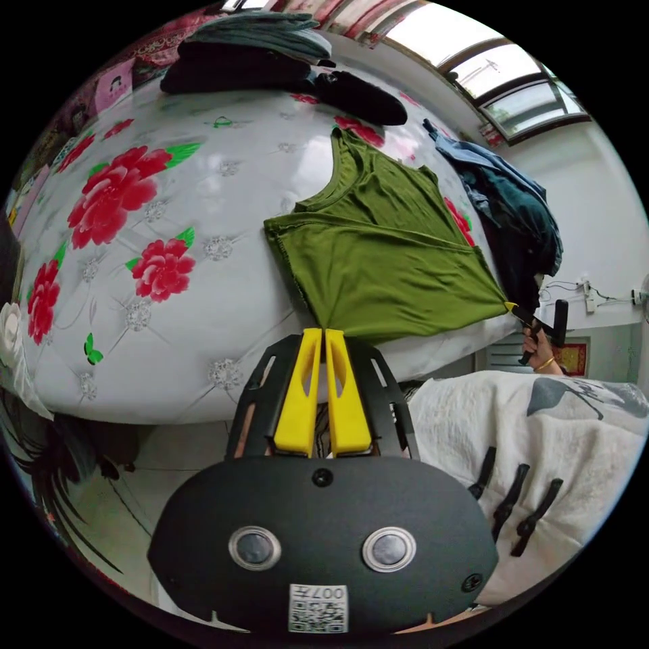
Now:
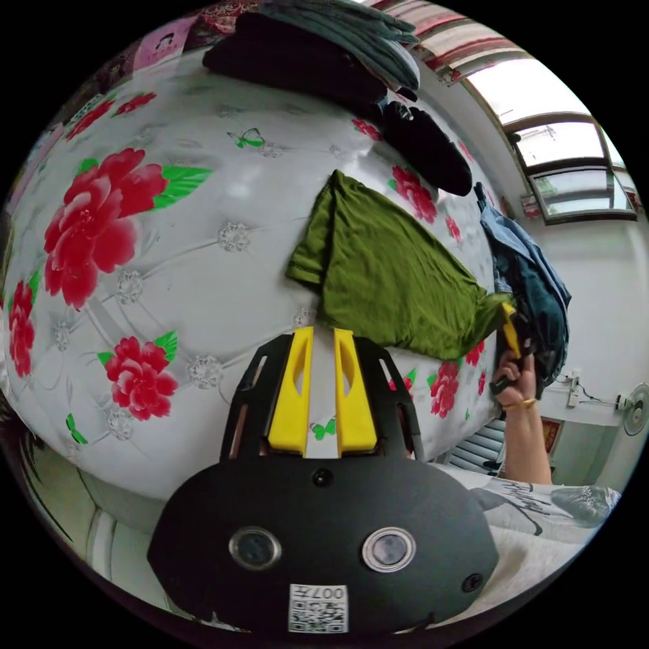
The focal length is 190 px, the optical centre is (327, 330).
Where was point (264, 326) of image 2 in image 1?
[261, 212]
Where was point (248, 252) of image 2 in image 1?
[240, 174]
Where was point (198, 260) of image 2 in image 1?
[206, 184]
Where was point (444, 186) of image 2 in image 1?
[384, 122]
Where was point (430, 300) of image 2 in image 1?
[397, 194]
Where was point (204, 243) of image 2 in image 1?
[208, 175]
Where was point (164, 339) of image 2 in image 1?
[184, 233]
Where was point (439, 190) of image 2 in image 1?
[384, 127]
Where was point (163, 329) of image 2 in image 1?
[183, 227]
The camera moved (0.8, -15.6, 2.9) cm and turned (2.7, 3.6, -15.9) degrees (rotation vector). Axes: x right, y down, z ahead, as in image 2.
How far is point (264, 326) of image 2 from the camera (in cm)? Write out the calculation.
In image 1: (261, 212)
Lens distortion: too large to triangulate
Estimated depth ≈ 18.2 cm
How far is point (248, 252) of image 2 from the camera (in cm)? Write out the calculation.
In image 1: (240, 174)
Lens distortion: too large to triangulate
Estimated depth ≈ 17.2 cm
